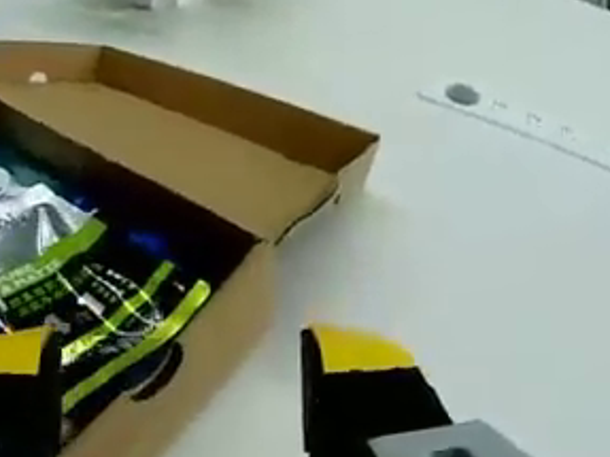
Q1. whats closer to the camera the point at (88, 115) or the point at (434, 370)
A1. The point at (434, 370).

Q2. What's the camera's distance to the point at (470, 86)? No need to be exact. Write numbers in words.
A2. Forty-seven centimetres.

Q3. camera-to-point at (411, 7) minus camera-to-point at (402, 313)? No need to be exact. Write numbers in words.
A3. Thirty-four centimetres.

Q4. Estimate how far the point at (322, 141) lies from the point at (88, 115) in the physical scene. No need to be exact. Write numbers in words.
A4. Eighteen centimetres.

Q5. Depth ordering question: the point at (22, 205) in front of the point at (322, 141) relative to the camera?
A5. Yep.

